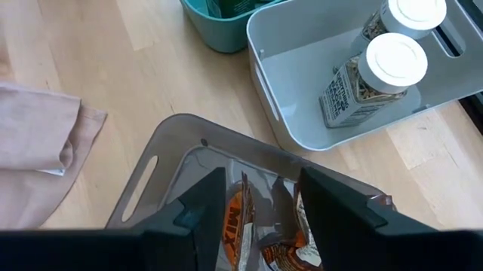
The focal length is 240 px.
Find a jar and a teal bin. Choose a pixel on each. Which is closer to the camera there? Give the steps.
Jar: pixel (373, 79), depth ≈ 17.8 cm
Teal bin: pixel (222, 31), depth ≈ 24.1 cm
Depths: 17.8 < 24.1
Answer: jar
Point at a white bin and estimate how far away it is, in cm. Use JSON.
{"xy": [303, 31], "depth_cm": 27.4}
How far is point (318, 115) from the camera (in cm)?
28.0
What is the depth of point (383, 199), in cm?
17.7
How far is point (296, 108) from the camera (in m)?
0.282
